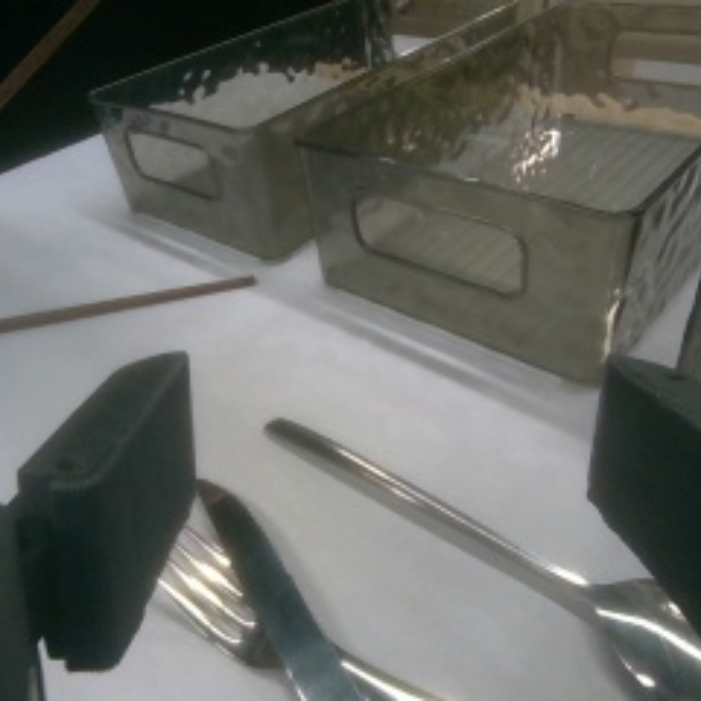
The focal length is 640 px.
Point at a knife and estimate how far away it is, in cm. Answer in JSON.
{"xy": [302, 646], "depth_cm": 17.4}
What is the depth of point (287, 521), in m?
0.22
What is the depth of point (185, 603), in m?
0.20
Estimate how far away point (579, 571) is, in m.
0.19
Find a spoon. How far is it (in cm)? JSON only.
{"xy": [673, 667], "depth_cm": 16.6}
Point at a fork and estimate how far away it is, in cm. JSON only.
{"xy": [200, 585], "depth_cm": 20.3}
